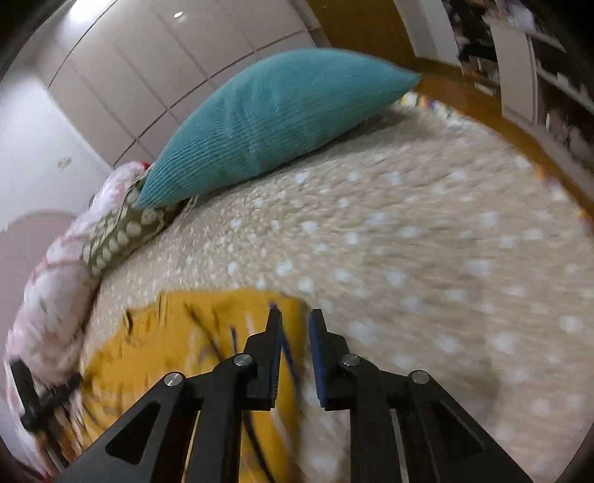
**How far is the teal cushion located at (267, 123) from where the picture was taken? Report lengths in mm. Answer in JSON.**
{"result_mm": 259}

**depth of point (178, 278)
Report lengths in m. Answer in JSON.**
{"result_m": 0.306}

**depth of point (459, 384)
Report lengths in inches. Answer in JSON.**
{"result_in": 3.8}

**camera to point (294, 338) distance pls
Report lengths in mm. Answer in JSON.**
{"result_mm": 157}

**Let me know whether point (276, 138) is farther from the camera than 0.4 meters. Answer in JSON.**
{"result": false}

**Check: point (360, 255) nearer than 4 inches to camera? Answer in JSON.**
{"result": false}

